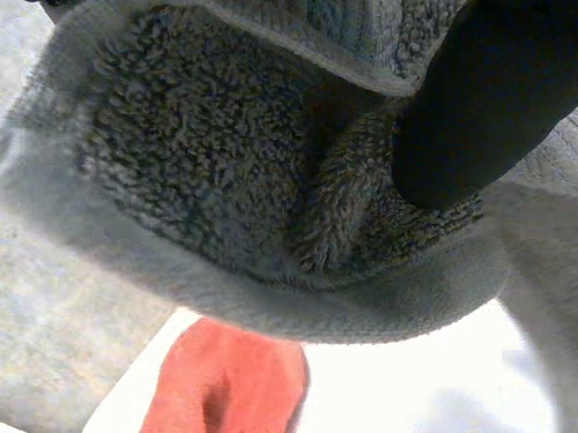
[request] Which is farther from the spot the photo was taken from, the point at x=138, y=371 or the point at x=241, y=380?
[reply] the point at x=138, y=371
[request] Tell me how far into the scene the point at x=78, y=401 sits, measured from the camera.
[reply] 622 millimetres
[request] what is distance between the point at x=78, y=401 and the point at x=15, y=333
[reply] 126 millimetres
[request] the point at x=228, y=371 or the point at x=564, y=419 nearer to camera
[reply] the point at x=564, y=419
